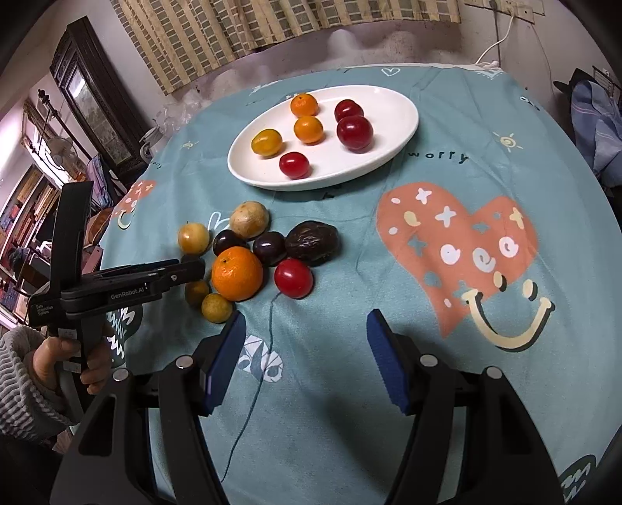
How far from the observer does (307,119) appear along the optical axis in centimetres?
27.2

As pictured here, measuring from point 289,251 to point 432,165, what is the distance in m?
0.172

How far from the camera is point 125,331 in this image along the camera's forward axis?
215 mm

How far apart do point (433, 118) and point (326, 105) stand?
175 mm

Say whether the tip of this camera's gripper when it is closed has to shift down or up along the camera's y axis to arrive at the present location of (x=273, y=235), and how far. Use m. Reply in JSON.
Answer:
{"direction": "up", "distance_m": 0.053}

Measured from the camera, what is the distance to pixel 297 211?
24.0cm

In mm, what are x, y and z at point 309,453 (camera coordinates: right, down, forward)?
(1, 136, 120)

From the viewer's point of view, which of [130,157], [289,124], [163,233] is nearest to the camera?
[163,233]

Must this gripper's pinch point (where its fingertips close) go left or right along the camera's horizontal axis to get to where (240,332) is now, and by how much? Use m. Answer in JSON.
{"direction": "left", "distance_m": 0.033}

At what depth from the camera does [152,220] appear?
0.342m

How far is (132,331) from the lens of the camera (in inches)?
8.78

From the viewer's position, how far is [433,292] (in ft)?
0.486

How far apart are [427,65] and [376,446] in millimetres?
653

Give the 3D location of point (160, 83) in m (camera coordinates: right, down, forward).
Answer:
(-0.805, -0.931, 0.867)

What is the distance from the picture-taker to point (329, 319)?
17.0cm

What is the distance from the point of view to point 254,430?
0.456 feet

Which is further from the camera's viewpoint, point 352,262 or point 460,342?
point 352,262

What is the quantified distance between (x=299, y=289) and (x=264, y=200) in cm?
13.2

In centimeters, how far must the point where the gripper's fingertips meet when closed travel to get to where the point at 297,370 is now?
5.7

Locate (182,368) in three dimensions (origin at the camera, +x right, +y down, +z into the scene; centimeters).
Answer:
(-4.4, 4.0, 6.8)

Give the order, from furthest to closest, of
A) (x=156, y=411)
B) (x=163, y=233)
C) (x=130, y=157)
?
1. (x=130, y=157)
2. (x=163, y=233)
3. (x=156, y=411)

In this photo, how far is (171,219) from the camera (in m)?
0.318

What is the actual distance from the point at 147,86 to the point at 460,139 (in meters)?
1.660

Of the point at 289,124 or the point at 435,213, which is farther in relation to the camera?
the point at 289,124

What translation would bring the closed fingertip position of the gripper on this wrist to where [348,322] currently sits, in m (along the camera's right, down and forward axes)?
(0.028, 0.012, 0.036)

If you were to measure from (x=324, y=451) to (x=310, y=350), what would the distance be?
76 mm

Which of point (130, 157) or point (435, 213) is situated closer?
point (435, 213)
